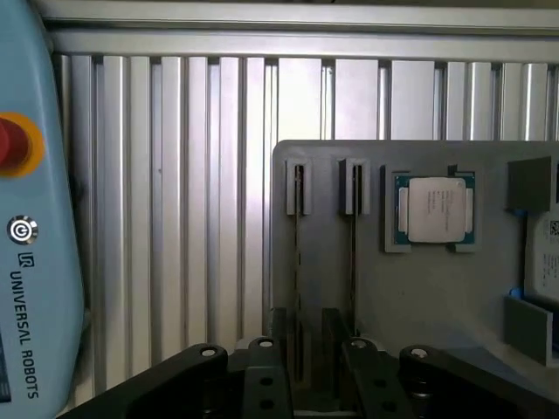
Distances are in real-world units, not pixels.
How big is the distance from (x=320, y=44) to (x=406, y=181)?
11.1 centimetres

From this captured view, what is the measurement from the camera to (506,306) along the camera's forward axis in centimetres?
23.5

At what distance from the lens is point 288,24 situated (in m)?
0.23

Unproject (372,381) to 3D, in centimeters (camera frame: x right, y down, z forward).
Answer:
(2.3, 4.1, 8.4)

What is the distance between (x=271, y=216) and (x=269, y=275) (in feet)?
0.14

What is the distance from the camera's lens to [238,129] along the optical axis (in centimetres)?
23.7

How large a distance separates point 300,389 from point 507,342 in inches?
5.75

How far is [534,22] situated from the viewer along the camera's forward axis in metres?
0.24

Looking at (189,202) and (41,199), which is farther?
(189,202)

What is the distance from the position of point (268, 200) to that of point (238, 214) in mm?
23

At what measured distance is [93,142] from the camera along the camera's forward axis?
0.770 ft

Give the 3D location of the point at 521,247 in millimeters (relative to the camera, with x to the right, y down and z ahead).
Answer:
(168, 24, 236)

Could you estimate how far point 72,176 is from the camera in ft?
0.76

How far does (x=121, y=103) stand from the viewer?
23.3 cm

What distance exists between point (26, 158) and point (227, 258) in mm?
132

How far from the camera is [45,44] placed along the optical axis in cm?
19.5

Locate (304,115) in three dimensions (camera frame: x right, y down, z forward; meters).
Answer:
(0.018, -0.067, 0.237)

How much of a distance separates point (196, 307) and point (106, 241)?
0.08 metres

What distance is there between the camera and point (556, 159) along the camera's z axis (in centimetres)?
19.7

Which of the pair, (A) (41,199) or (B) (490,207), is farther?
(B) (490,207)

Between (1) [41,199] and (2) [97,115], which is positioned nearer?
(1) [41,199]
